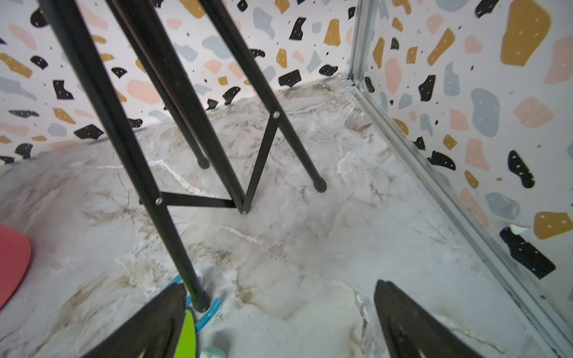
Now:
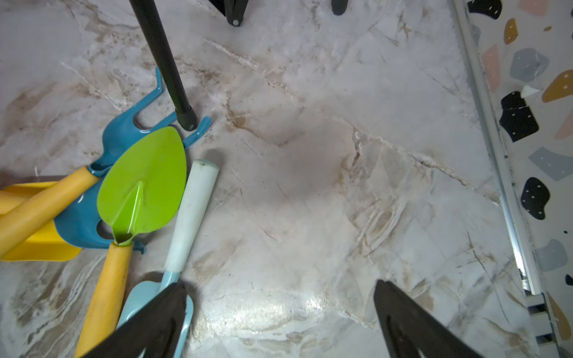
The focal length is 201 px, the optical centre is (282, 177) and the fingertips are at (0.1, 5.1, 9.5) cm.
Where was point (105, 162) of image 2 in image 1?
out of view
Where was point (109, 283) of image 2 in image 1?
out of view
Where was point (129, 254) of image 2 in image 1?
out of view
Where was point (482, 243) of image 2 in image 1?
out of view
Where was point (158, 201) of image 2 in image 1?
out of view
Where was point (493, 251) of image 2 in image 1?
out of view
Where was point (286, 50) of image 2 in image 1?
[284, 225]
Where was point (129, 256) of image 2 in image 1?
out of view
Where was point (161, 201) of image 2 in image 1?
out of view
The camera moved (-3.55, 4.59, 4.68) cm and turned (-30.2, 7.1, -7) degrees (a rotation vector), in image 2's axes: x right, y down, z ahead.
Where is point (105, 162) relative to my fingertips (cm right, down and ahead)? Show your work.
In image 1: out of view, so can't triangulate
Estimated depth ≈ 20.1 cm
Right of the camera = (x - centre x) × depth / focal length = (105 - 282) × 20.1 / 201 = -17.7 cm
Down from the camera = (y - centre y) × depth / focal length = (162 - 177) × 20.1 / 201 = -1.5 cm
Offset = (right, down, depth) - fingertips = (-17.7, -1.5, 20.1) - (0.1, 5.1, 9.5) = (-17.8, -6.6, 10.6) cm
Would the fingertips close on that exact spot? no
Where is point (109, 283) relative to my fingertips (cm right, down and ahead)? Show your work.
In image 1: out of view, so can't triangulate
Estimated depth ≈ 17.9 cm
Right of the camera ≈ -15.4 cm
Down from the camera ≈ 8.8 cm
Offset = (right, down, depth) - fingertips = (-15.4, 8.8, 17.9) - (0.1, 5.1, 9.5) = (-15.5, 3.7, 8.4) cm
Would the fingertips close on that exact spot? no
